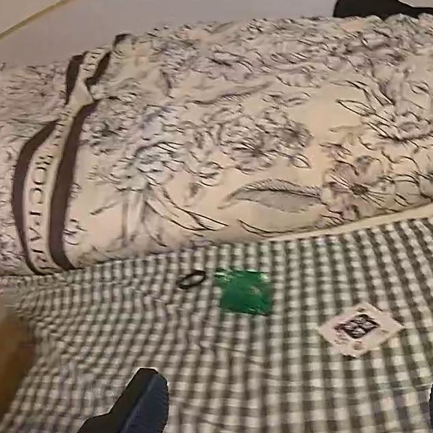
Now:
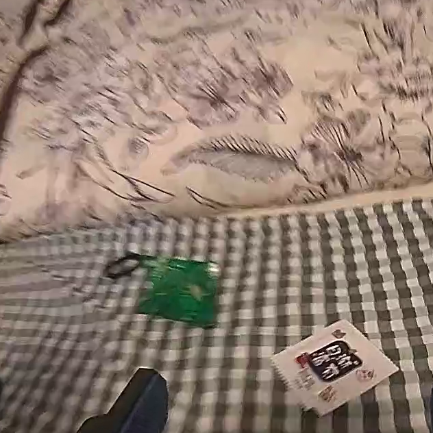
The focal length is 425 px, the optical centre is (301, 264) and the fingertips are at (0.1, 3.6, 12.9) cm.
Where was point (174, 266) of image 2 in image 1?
[236, 275]
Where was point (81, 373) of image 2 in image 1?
[173, 356]
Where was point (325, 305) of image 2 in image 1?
[350, 294]
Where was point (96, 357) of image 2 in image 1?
[183, 344]
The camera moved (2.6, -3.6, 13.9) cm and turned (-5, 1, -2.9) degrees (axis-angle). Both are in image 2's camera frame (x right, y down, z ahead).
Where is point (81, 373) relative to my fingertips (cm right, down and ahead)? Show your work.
In image 1: (173, 356)
Lens distortion: too large to triangulate
Estimated depth ≈ 29.4 cm
Right of the camera ≈ -17.2 cm
Down from the camera ≈ 8.6 cm
Offset = (right, down, depth) - fingertips = (-17.2, 8.6, 29.4) - (0.1, 3.6, 12.9) = (-17.3, 5.0, 16.5) cm
Would the fingertips close on that exact spot? no
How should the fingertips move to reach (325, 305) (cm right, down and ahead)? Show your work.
In image 1: (350, 294)
Lens distortion: small
Corrected for the turn = (350, 294) rotated by (5, -1, 2.9) degrees = (342, 259)
Shift in y = 259 - 305 = -46 px
Pixels from centre = 259 - 264 = -5 px
Depth = (focal length · move down - pixels from centre · move ahead) / shift = (425 · (-3.6) - (-5) · 13.9) / (-46) = (-1530 - (-69.5)) / (-46) = -1460.5 / (-46) = 31.8 cm
Right of the camera = (x - centre x) · depth / focal length = (325 - 301) · 31.8 / 425 = 1.8 cm
Down from the camera = (y - centre y) · depth / focal length = (305 - 264) · 31.8 / 425 = 3.1 cm
Offset = (right, down, depth) - fingertips = (1.8, 3.1, 31.8) - (0.1, 3.6, 12.9) = (1.7, -0.5, 18.9) cm
Would the fingertips close on that exact spot? no
